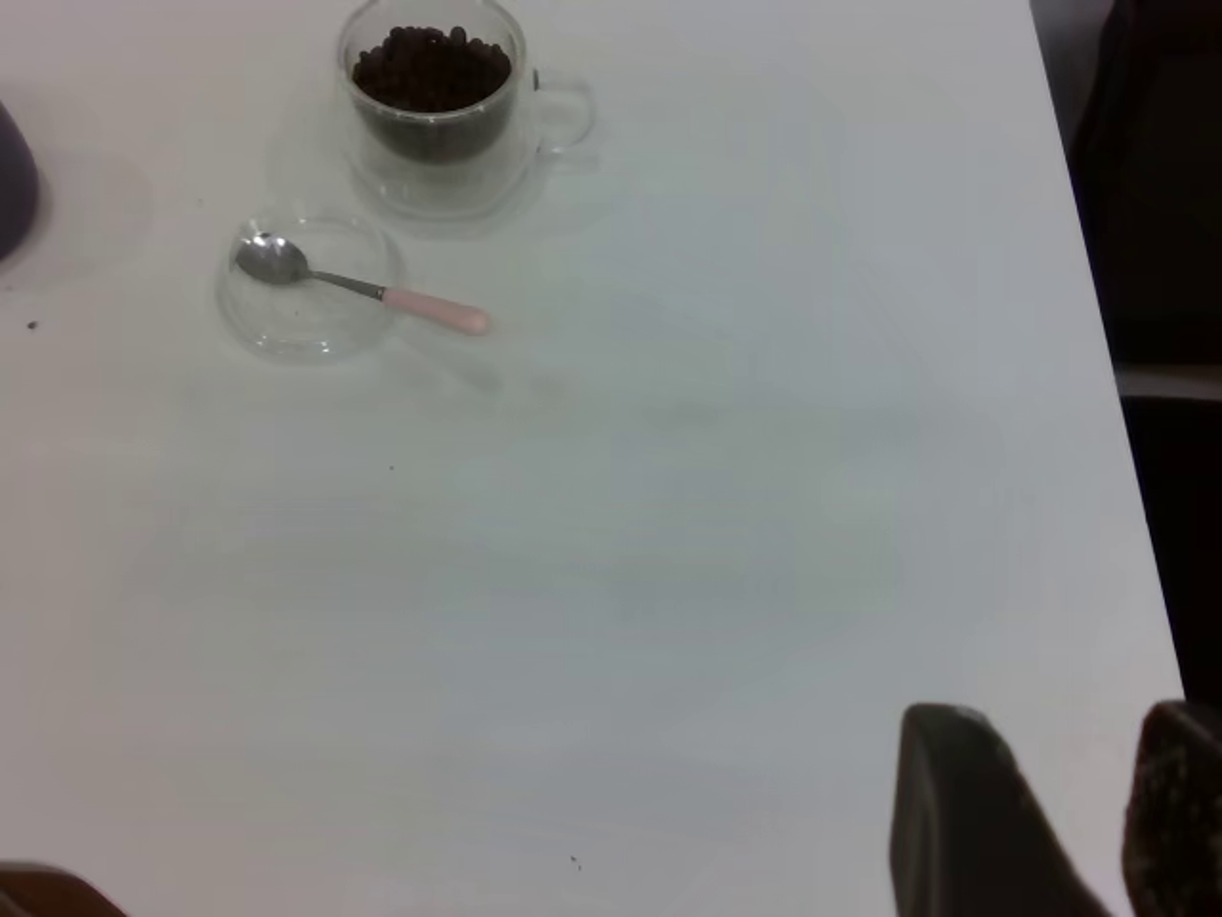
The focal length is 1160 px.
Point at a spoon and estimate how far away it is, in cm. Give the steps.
Pixel: (264, 256)
Edge pixels: (239, 249), (486, 331)
Apparent span = sqrt((486 - 239)**2 + (331 - 249)**2) = 260 px
True span ~ 12.6 cm
Distance = focal length * true span / apparent span = 1160 * 12.6 / 260 = 56.2 cm
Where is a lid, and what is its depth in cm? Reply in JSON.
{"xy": [312, 319], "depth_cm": 54.7}
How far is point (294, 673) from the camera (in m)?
0.468
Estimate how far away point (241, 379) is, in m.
0.530
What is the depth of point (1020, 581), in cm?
50.3
